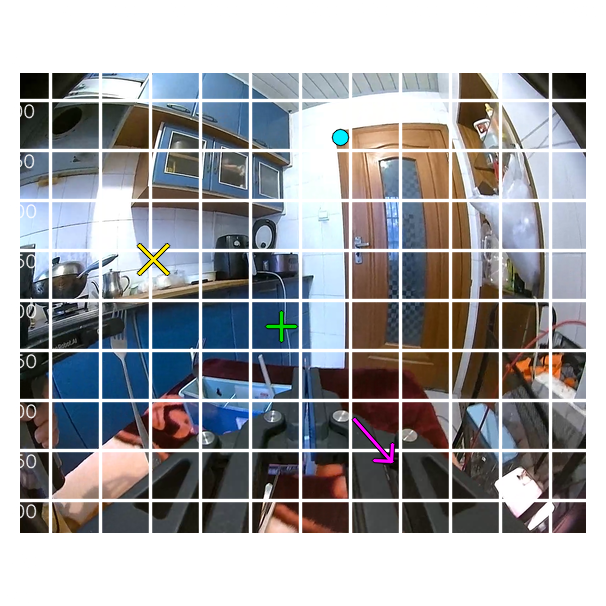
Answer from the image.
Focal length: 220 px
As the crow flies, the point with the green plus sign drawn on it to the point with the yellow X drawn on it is 91.0 cm.
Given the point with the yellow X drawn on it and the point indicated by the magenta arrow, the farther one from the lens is the point with the yellow X drawn on it.
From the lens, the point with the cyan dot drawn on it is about 119.1 cm away.
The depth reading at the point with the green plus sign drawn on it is 136.3 cm.
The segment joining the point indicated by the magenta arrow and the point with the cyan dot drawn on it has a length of 182.1 cm.
